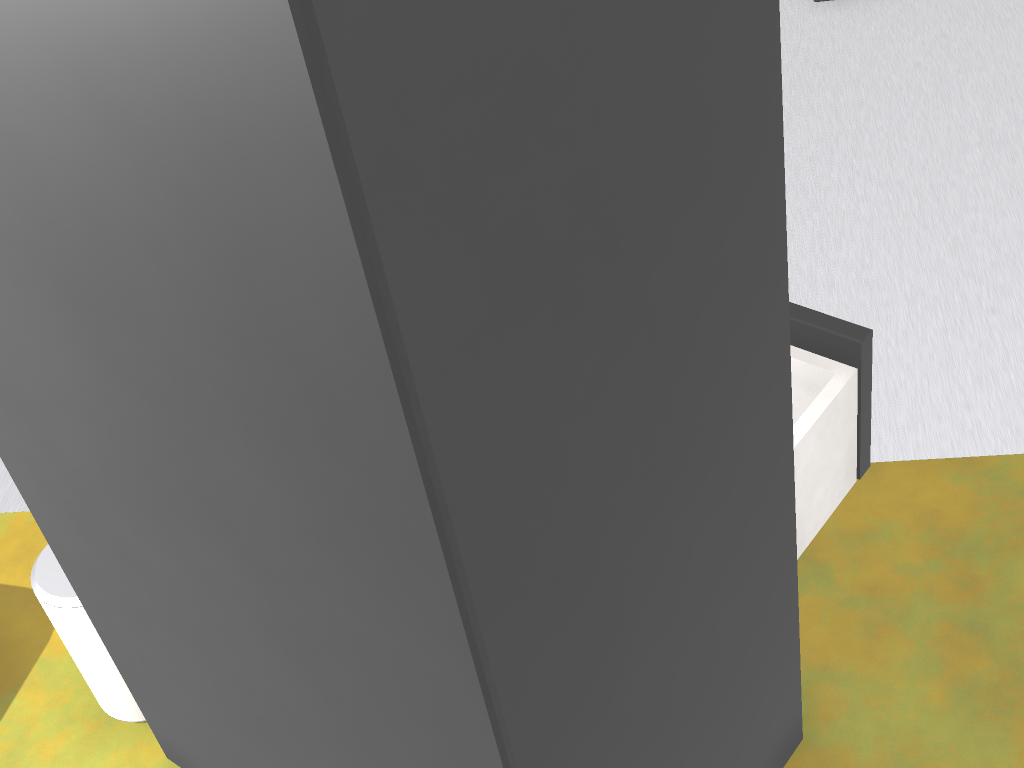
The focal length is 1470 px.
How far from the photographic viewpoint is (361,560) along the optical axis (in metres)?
0.520

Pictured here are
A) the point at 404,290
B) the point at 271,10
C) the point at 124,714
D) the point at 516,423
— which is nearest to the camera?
the point at 271,10

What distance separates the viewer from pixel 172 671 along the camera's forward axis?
764mm

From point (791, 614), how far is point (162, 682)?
0.336 m

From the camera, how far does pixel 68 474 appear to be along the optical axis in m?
0.666

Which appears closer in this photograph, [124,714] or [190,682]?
[190,682]

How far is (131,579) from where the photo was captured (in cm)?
70.7

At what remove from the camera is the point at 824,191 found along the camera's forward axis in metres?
2.446

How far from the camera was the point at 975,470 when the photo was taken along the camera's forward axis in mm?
962

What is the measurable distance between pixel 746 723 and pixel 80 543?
1.136 feet

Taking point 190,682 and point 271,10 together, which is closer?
point 271,10

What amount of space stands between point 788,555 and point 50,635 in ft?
1.709

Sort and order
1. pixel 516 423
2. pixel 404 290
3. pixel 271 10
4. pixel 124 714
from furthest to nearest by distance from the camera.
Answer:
pixel 124 714 > pixel 516 423 > pixel 404 290 > pixel 271 10

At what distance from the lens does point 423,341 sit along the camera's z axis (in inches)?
16.58

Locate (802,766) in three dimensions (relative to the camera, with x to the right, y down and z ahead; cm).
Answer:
(16.3, 21.4, 82.3)

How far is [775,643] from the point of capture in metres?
0.745

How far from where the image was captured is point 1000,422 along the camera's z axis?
2008 mm

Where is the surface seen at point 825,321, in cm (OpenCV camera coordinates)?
(16.1, -3.2, 75.3)

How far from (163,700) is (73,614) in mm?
77

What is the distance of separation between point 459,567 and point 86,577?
340 mm

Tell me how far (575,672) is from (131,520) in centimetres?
21.5

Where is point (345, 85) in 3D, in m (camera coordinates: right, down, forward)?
(-0.041, -0.073, 0.361)

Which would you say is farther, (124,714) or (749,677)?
(124,714)
